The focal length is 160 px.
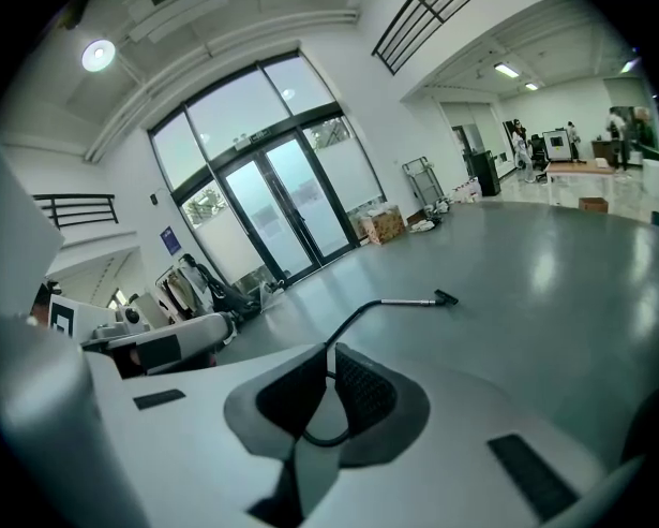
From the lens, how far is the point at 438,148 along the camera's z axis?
8.498 feet

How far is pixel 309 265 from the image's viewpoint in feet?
9.650

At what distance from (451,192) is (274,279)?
404.2 centimetres

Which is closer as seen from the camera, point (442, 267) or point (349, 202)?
point (442, 267)

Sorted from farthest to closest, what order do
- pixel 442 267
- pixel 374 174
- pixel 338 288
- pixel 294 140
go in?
pixel 374 174, pixel 294 140, pixel 338 288, pixel 442 267

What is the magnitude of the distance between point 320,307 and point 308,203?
5.843 feet

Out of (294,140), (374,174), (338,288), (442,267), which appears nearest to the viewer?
(442,267)

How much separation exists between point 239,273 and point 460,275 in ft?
10.375

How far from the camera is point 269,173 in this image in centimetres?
242.7

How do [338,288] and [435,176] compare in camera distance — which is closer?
[338,288]

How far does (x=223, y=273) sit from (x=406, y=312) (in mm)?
2968

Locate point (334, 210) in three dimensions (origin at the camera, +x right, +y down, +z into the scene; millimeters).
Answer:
(93, -938, 2797)

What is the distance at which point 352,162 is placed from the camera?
2667 millimetres

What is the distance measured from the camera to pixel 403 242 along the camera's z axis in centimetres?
232.3

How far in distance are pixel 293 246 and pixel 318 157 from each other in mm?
1634

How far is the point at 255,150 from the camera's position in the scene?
227.7 cm

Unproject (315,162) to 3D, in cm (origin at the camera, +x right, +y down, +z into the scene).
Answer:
(-24.0, -171.6, 249.8)

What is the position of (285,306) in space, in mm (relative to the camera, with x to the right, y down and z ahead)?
(-642, 618, 2295)

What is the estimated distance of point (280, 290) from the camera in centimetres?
286.7

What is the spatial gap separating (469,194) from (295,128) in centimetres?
374.5

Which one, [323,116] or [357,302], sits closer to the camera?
[357,302]

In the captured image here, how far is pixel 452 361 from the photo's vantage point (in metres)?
0.664

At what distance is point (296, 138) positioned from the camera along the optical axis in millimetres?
2365
